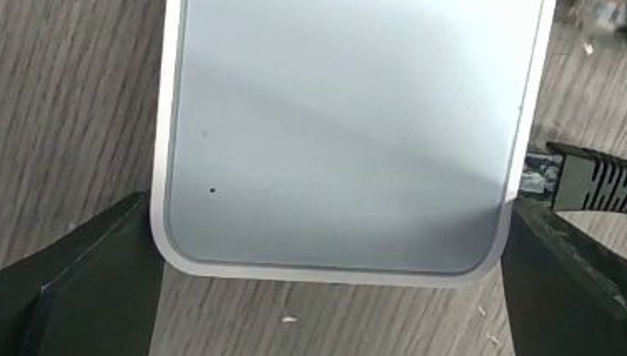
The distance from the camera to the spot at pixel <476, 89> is 130 millimeters.
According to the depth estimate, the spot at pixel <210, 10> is 119 millimeters from the camera.
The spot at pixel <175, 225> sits 122 millimeters from the camera.
